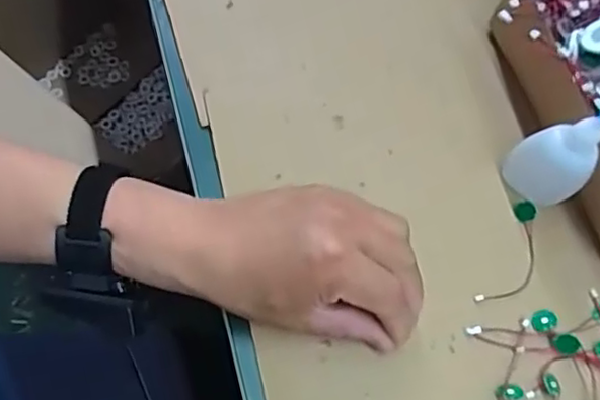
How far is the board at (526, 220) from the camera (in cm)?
42.1
